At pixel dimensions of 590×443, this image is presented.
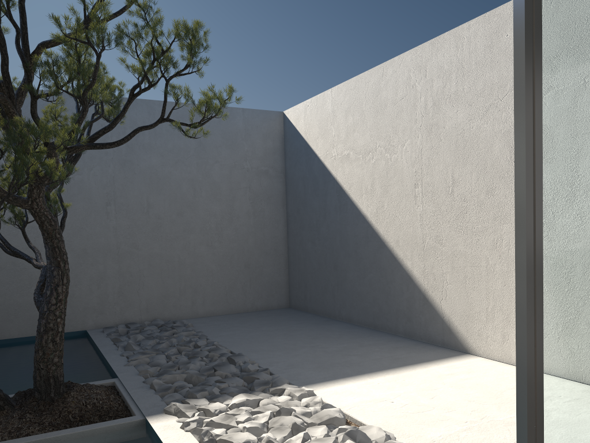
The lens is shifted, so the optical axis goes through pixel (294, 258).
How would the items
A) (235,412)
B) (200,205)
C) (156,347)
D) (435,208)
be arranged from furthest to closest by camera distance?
(200,205), (156,347), (435,208), (235,412)

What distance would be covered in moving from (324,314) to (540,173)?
565 cm

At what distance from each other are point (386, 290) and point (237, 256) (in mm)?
2369

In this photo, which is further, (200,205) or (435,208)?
(200,205)

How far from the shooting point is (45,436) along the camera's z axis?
285 centimetres

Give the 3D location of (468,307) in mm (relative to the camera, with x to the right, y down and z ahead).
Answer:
(1472, 418, 4332)

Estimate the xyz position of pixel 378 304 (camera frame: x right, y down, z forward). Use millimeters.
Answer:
(888, 494, 5437)

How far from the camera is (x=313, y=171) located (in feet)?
21.3

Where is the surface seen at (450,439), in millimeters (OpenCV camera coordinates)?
(799, 929, 2624)

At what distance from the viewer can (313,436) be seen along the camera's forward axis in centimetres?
267

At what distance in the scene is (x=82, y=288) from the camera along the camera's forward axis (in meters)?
5.98

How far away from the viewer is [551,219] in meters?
0.87

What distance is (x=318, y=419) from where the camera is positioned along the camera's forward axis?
290cm

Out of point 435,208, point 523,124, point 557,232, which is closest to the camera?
point 523,124

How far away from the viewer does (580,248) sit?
92 cm

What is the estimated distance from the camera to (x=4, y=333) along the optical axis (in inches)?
221

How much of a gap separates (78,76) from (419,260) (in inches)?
133

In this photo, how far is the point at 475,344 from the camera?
14.1 feet

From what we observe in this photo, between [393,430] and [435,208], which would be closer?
[393,430]

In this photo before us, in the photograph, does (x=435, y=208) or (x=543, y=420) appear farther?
(x=435, y=208)

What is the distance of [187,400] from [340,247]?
10.5 feet

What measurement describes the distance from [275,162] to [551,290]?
6403mm

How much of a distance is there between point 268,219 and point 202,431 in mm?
4611
